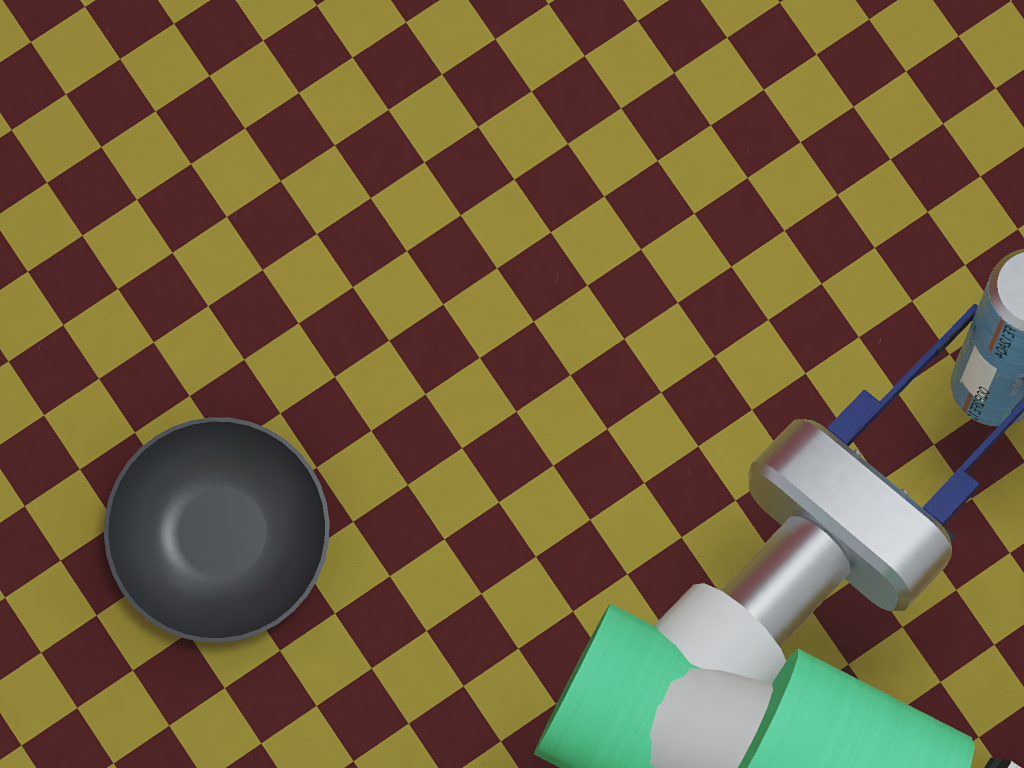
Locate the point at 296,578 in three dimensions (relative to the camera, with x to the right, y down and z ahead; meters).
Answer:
(-0.150, 0.135, 1.784)

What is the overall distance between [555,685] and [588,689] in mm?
474

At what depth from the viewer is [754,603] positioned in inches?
53.96

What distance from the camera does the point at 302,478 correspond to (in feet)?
5.860

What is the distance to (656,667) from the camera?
4.372 ft

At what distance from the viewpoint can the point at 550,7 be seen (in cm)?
185.1

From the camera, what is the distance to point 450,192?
1835mm

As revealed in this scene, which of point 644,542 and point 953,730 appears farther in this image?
point 644,542

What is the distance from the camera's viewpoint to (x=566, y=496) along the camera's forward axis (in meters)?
1.811

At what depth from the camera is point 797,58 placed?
1.848 meters

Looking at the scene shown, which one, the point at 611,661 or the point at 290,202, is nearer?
the point at 611,661

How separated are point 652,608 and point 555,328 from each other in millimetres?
210

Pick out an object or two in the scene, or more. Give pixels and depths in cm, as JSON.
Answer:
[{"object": "bowl", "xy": [216, 529], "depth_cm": 180.2}]

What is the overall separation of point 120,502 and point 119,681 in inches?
5.00

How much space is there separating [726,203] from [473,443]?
0.250 meters

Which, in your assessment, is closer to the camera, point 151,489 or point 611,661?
point 611,661

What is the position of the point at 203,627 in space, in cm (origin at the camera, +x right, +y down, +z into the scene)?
(-21.4, 16.9, 177.4)

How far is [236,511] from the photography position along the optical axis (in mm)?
1804
